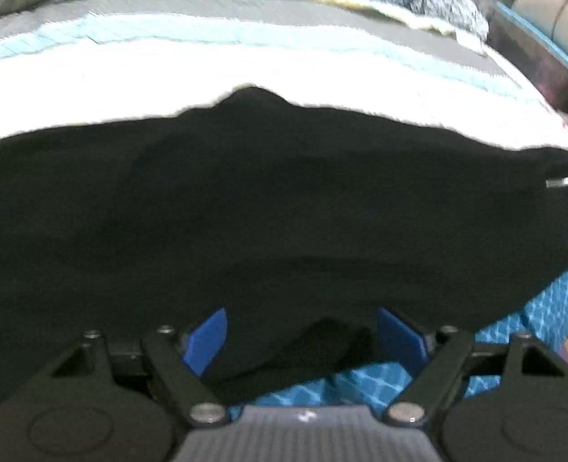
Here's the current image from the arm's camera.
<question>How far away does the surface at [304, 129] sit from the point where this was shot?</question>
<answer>25.2 centimeters.</answer>
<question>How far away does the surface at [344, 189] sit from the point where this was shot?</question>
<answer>23.0 centimeters.</answer>
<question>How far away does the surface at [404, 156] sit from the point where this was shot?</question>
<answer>26.6 centimeters.</answer>
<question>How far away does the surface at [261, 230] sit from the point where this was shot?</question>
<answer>19.7 centimeters.</answer>
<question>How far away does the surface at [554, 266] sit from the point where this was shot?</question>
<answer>24.8 centimeters.</answer>
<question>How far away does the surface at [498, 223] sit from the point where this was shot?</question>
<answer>25.8 centimeters.</answer>
